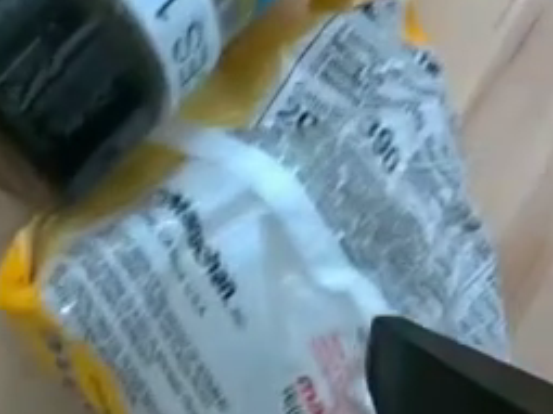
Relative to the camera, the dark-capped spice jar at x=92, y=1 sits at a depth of 9.0 centimeters.
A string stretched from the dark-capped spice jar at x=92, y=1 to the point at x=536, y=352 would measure 21.5 centimeters.
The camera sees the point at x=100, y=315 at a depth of 10.3 centimeters.
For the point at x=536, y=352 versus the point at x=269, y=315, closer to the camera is the point at x=269, y=315.
